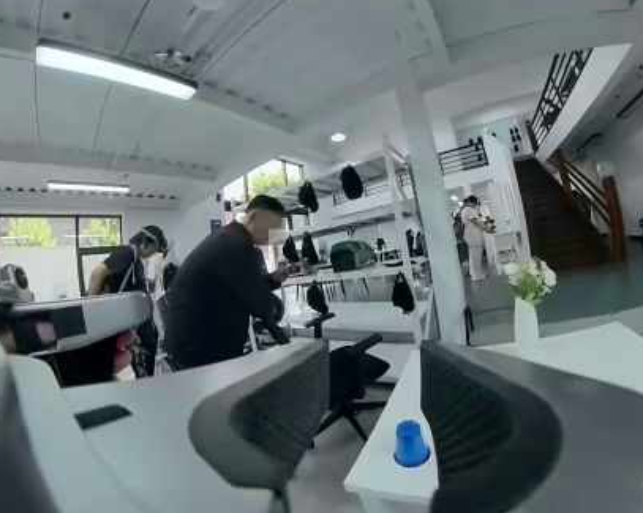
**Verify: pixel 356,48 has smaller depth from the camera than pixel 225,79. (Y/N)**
Y

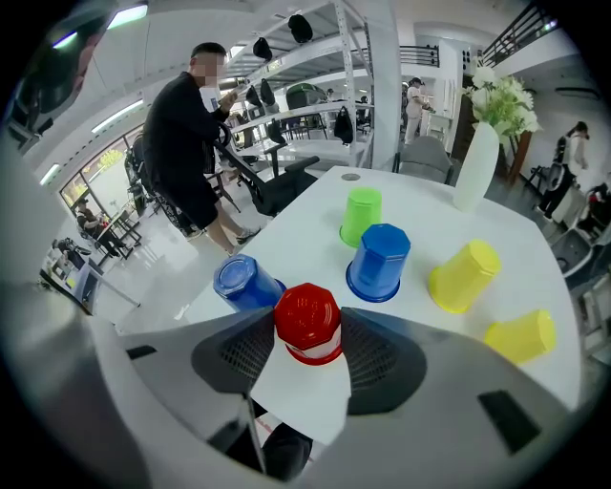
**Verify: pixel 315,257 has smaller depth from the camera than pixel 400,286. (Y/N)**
N

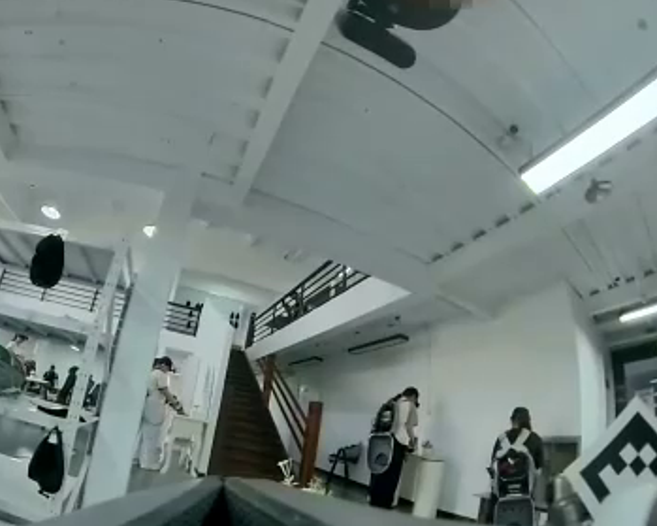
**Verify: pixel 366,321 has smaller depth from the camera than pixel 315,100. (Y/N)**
N

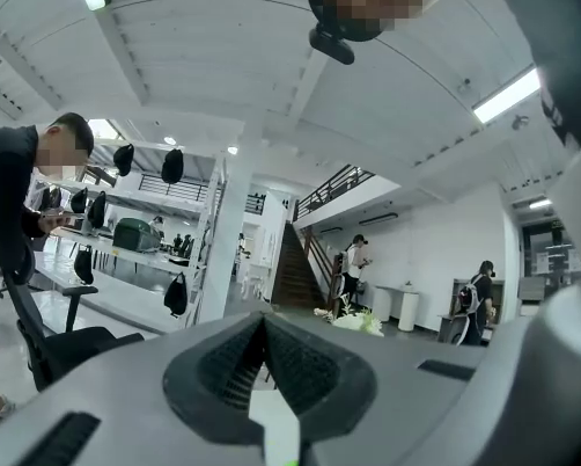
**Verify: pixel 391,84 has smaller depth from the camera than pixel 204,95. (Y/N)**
Y

